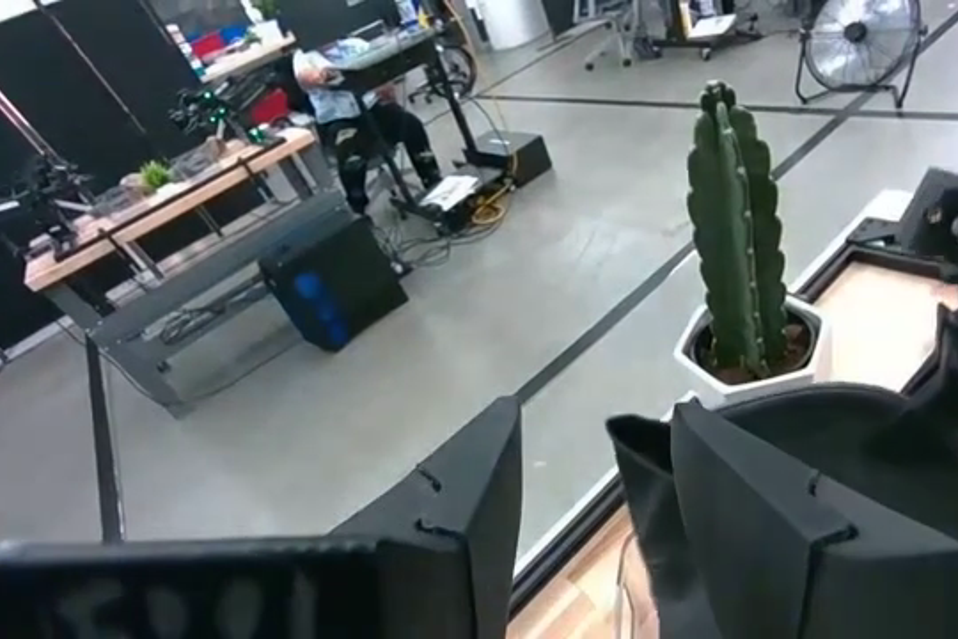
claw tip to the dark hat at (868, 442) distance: 24.6 cm
